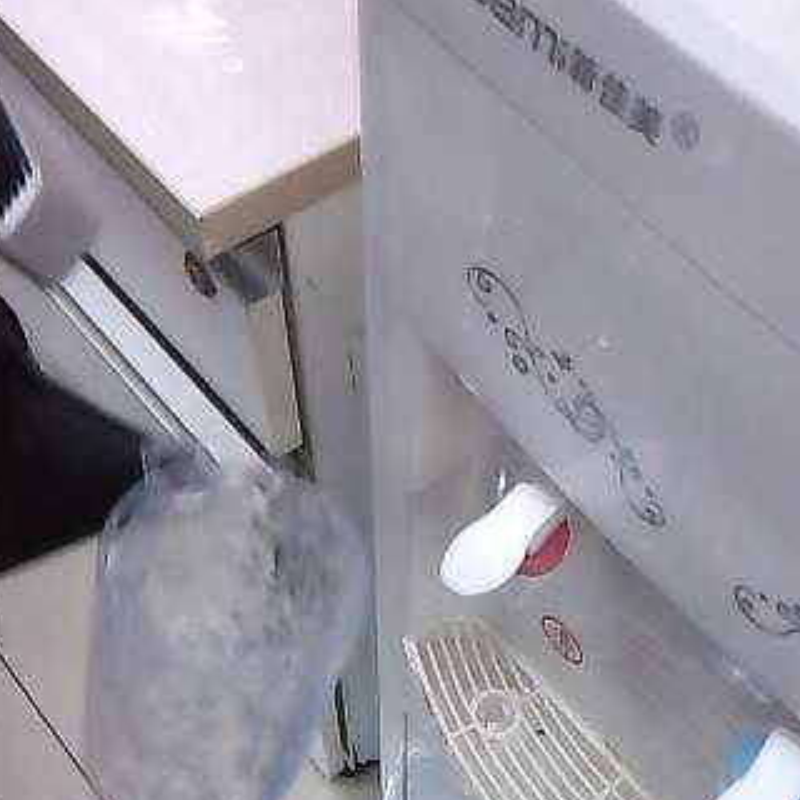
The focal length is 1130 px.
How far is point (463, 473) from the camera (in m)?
0.422
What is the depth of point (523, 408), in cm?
32.2
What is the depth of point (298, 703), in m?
0.329
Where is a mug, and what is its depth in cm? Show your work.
Location: (221, 641)
Endpoints: (90, 621), (336, 681)
Span in the image = sqrt((336 - 90)**2 + (681 - 621)**2) = 253 px
Real span ~ 7.2 cm
Distance from the camera = focal length * real span / span in the image = 1130 * 7.2 / 253 = 32.2 cm
